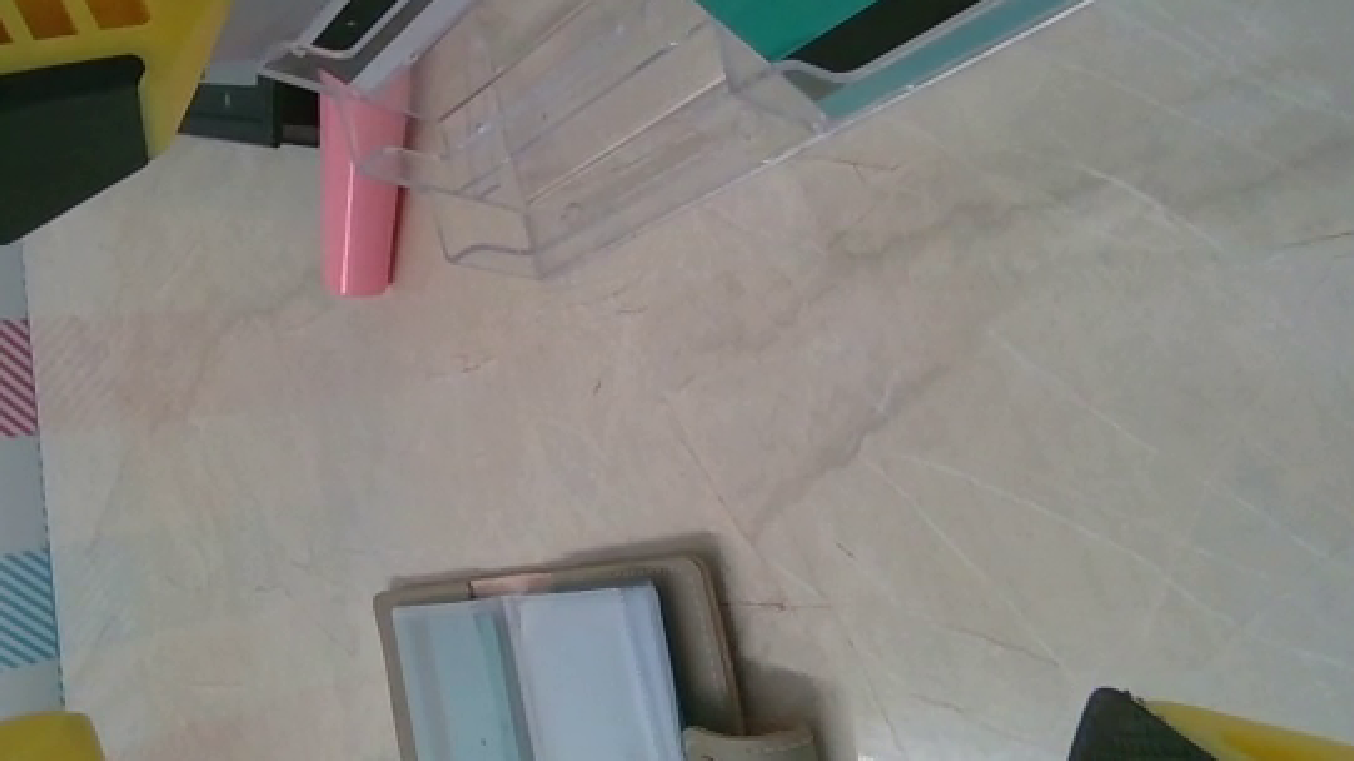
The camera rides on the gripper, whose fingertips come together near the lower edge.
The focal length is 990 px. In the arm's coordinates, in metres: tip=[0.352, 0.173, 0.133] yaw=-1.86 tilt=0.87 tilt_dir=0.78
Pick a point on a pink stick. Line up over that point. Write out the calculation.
Pink stick: at (361, 188)
Spot straight below the gripper: (1078, 539)
Offset right in the picture ≈ -0.209 m
Offset up in the picture ≈ 0.082 m
Picture right, in the arm's axes = (cos(yaw), sin(yaw)) = (cos(-1.86), sin(-1.86)) = (-0.285, -0.958)
Picture up, in the arm's axes = (-sin(yaw), cos(yaw)) = (0.958, -0.285)
Move = offset right * picture right + offset up * picture up = -0.209 * (-0.285, -0.958) + 0.082 * (0.958, -0.285) = (0.138, 0.177) m
New position = tip + move = (0.352, 0.173) + (0.138, 0.177) = (0.490, 0.350) m
Distance to move = sqrt(0.138^2 + 0.177^2) = 0.224 m
Lined up already (within 0.02 m)? 0.224 >= 0.02, so no
